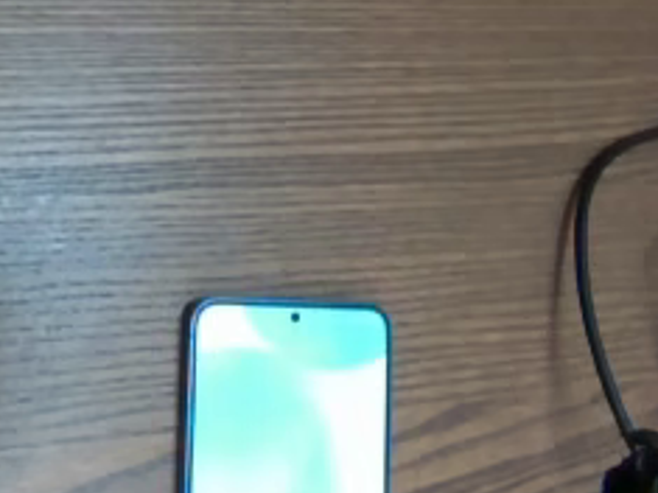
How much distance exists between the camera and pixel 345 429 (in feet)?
1.071

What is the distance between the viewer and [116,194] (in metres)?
0.295

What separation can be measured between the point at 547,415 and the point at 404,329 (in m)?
0.072

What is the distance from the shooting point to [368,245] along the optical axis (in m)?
0.344

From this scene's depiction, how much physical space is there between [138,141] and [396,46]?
4.33 inches

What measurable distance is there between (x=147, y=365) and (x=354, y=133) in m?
0.114

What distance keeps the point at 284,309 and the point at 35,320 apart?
85 mm

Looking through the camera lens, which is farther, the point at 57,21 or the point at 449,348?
the point at 449,348

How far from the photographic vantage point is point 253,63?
32.3cm

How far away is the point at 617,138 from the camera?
406mm

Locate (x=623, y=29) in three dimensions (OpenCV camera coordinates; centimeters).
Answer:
(11.8, -9.1, 41.0)

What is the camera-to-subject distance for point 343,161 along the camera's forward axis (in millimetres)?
340

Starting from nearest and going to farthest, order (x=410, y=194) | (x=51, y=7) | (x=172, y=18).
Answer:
(x=51, y=7) < (x=172, y=18) < (x=410, y=194)

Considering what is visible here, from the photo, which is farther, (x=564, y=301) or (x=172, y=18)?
(x=564, y=301)

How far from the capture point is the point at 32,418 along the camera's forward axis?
10.99 inches

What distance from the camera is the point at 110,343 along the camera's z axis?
293 millimetres

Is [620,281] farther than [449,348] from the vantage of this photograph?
Yes

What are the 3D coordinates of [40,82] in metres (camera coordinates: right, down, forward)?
(-0.093, -0.053, 0.283)

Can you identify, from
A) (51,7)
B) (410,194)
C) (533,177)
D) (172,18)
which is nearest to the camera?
(51,7)

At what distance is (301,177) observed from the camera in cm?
33.1

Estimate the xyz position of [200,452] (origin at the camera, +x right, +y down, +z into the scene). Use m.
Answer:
(-0.043, 0.067, 0.300)

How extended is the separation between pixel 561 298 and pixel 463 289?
1.81 inches
